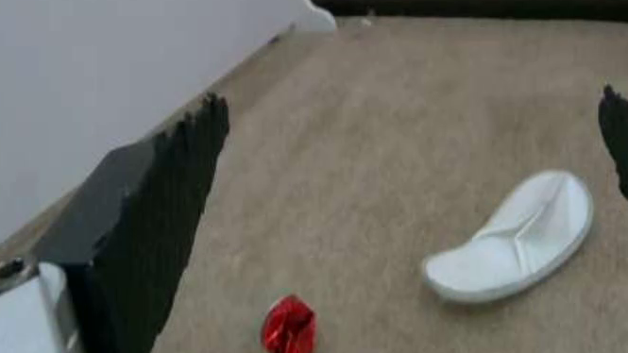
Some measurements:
Looking at the picture, what's the actual width of the white slipper at (537, 228)?
Options: 1.8 inches | 3.8 inches | 5.4 inches | 2.6 inches
3.8 inches

Which would the camera see as farther away: the white slipper at (537, 228) or the crushed red can at (289, 327)?
Options: the crushed red can | the white slipper
the white slipper

